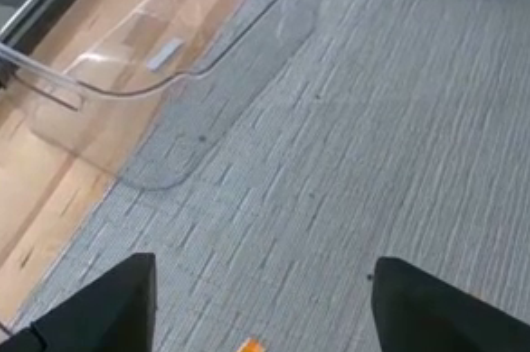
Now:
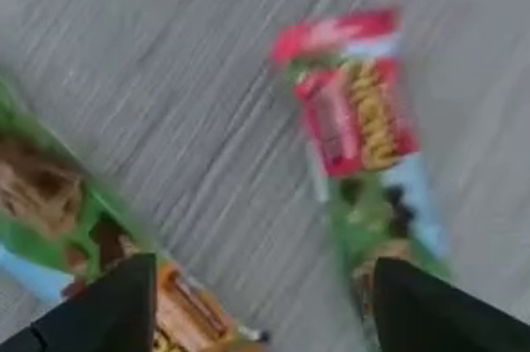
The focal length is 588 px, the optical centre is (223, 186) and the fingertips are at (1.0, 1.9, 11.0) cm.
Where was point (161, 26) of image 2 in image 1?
[352, 328]
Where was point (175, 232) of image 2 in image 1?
out of view
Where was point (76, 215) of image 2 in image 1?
out of view
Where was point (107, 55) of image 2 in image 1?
[328, 350]
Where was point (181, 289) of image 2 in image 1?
out of view
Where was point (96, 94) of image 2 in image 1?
out of view
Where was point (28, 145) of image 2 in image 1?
out of view
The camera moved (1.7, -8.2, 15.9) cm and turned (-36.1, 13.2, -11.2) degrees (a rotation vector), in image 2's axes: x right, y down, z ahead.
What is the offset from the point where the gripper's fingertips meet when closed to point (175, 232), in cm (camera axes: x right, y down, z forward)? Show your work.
In image 1: out of view, so can't triangulate
Depth by eye: about 17.8 cm
Right of the camera = (x - centre x) * depth / focal length = (175 - 223) * 17.8 / 588 = -1.5 cm
Down from the camera = (y - centre y) * depth / focal length = (232 - 186) * 17.8 / 588 = 1.4 cm
Offset = (right, down, depth) - fingertips = (-1.5, 1.4, 17.8) - (1.0, 1.9, 11.0) = (-2.5, -0.5, 6.8) cm
Would the fingertips close on that exact spot? no
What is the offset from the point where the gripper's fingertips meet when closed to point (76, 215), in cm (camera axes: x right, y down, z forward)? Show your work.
In image 1: out of view, so can't triangulate
Depth by eye: about 15.6 cm
Right of the camera = (x - centre x) * depth / focal length = (76 - 223) * 15.6 / 588 = -3.9 cm
Down from the camera = (y - centre y) * depth / focal length = (215 - 186) * 15.6 / 588 = 0.8 cm
Offset = (right, down, depth) - fingertips = (-3.9, 0.8, 15.6) - (1.0, 1.9, 11.0) = (-4.9, -1.1, 4.6) cm
Would the fingertips close on that exact spot? no
